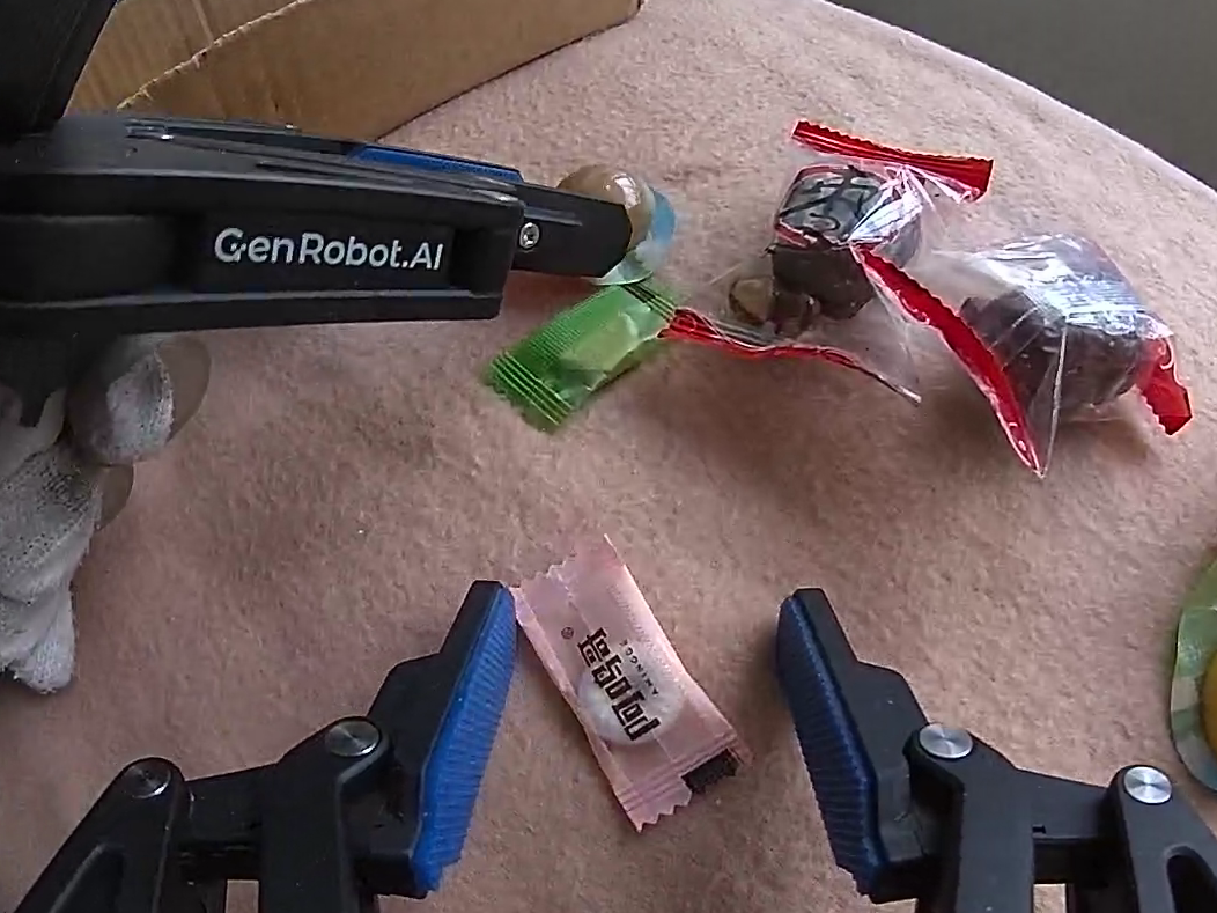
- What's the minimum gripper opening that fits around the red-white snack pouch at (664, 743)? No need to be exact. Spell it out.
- two centimetres
